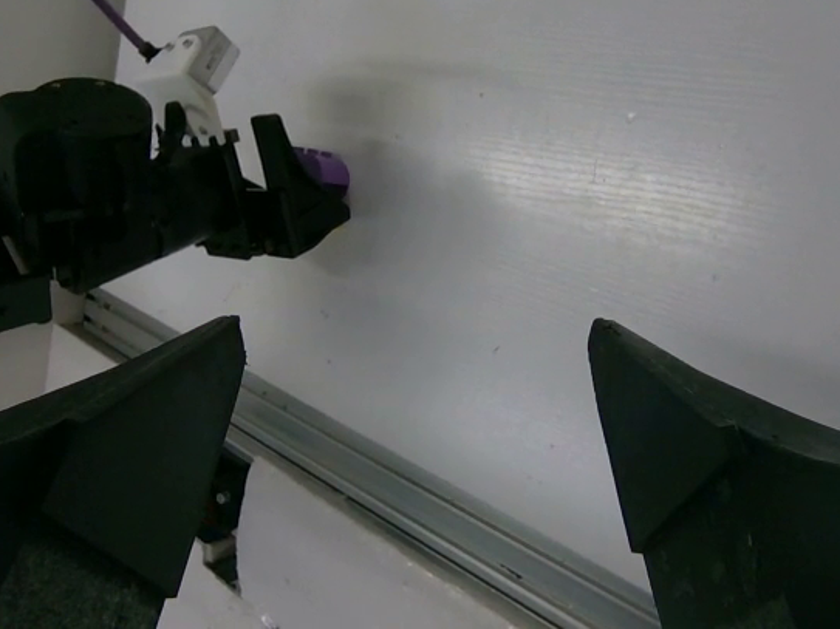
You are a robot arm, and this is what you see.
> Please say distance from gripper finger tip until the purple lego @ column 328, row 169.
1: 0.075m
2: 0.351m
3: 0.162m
2: 0.351m
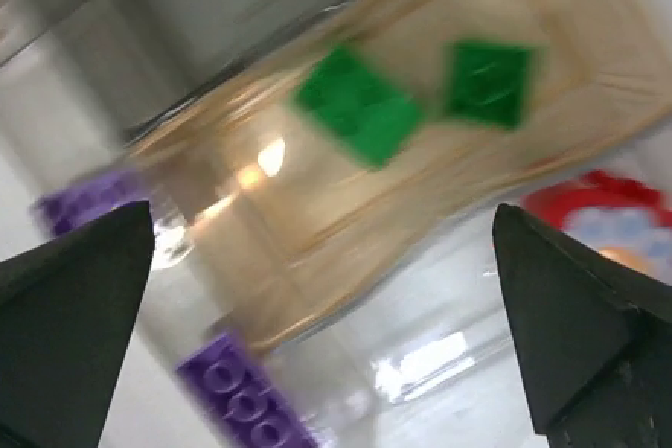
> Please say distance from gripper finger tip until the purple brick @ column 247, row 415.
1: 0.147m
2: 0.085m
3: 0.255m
1: 0.147m
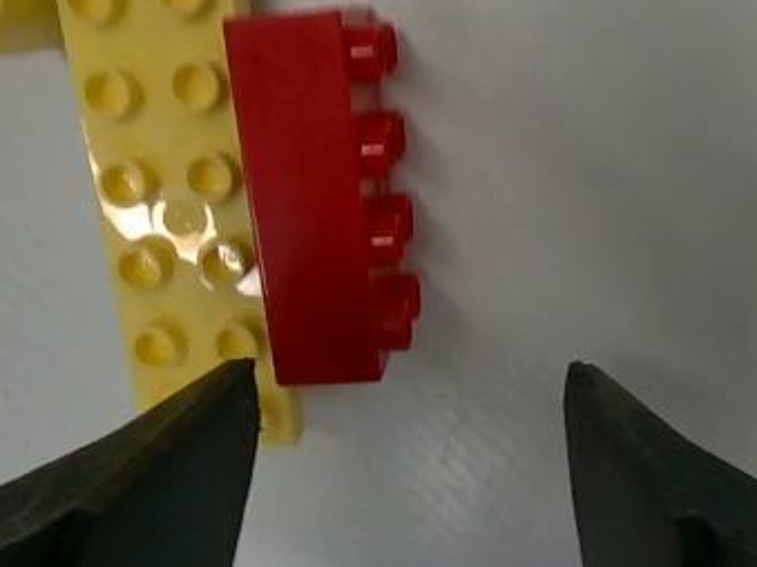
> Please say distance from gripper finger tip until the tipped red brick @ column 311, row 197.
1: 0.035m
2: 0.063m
1: 0.035m
